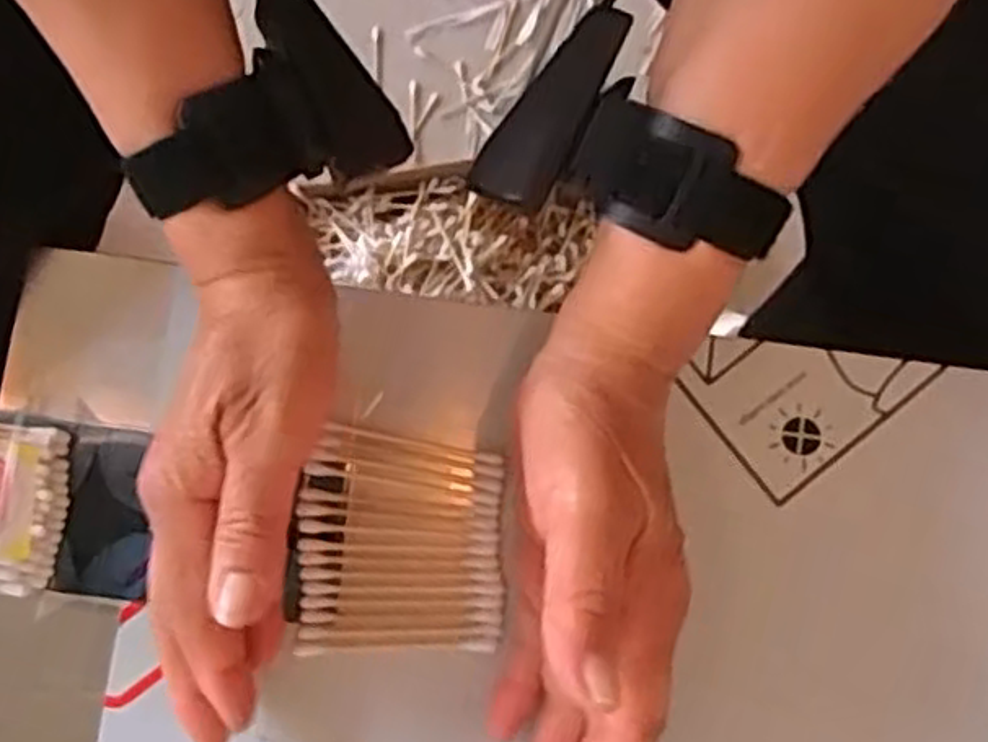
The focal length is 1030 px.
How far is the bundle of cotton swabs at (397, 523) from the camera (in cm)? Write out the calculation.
Edges: (371, 426), (371, 650)
Real size ≈ 8.1 cm
Apparent size = 650 − 426 = 224 px
Distance from the camera = focal length × real size / apparent size = 1030 × 8.1 / 224 = 37.2 cm
